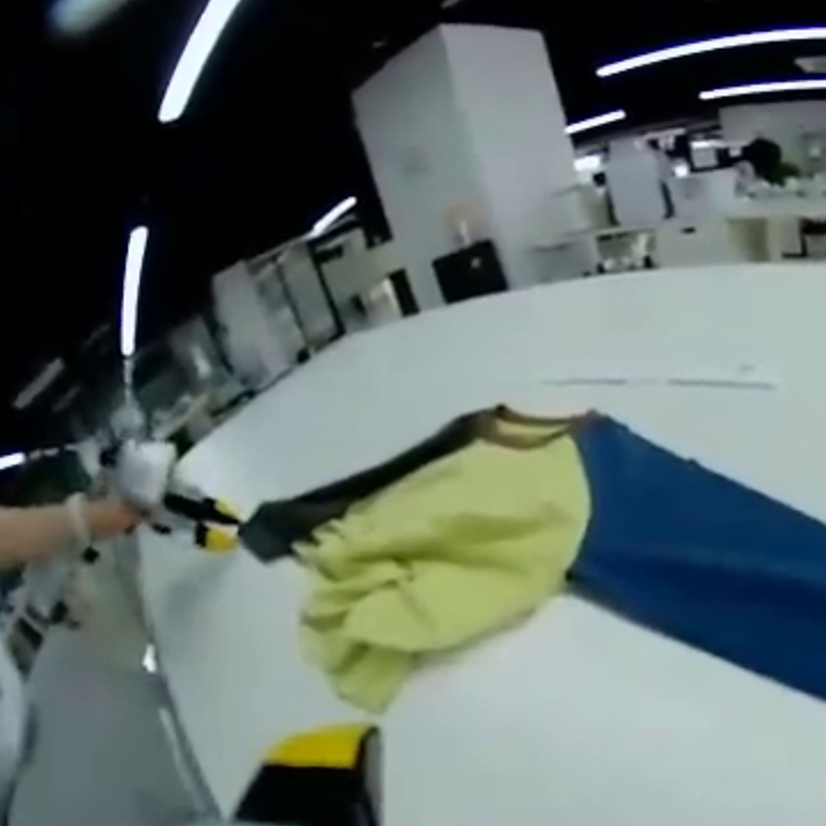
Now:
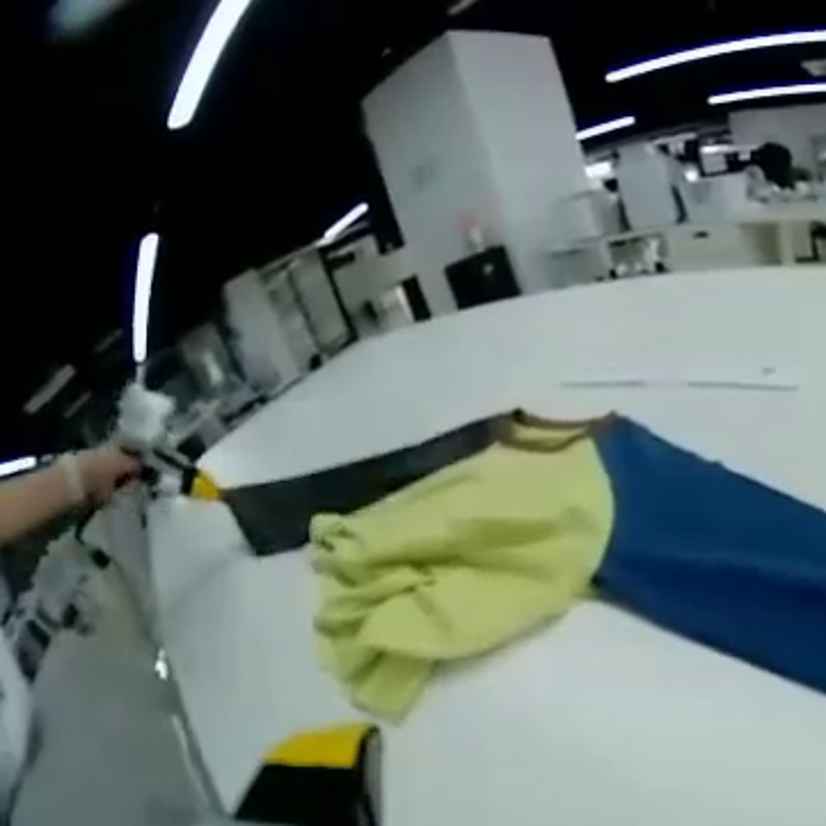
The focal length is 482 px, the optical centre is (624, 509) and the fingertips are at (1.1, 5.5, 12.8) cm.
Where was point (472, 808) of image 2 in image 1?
[453, 797]
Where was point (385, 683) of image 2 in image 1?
[368, 675]
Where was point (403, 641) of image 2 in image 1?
[385, 634]
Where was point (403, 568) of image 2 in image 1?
[386, 563]
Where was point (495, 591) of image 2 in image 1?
[474, 585]
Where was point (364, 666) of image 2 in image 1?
[348, 659]
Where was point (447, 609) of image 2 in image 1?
[427, 603]
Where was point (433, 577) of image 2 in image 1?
[414, 572]
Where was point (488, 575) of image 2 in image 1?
[467, 570]
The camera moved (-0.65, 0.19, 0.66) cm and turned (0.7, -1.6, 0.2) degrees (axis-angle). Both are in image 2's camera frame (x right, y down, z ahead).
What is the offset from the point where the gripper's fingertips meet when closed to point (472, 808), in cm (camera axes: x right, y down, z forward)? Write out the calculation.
In image 1: (453, 797)
Lens distortion: too large to triangulate
Depth by eye ≈ 19.4 cm
Right of the camera ≈ -7.4 cm
Down from the camera ≈ 14.7 cm
From the fingertips = (right, down, depth) - fingertips = (-7.4, 14.7, 19.4) - (1.1, 5.5, 12.8) = (-8.5, 9.2, 6.6) cm
Between the fingers? no
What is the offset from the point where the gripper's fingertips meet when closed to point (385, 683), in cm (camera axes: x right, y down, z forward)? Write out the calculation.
In image 1: (368, 675)
Lens distortion: too large to triangulate
Depth by eye ≈ 26.6 cm
Right of the camera ≈ -15.2 cm
Down from the camera ≈ 11.1 cm
From the fingertips = (right, down, depth) - fingertips = (-15.2, 11.1, 26.6) - (1.1, 5.5, 12.8) = (-16.3, 5.6, 13.8) cm
Between the fingers? no
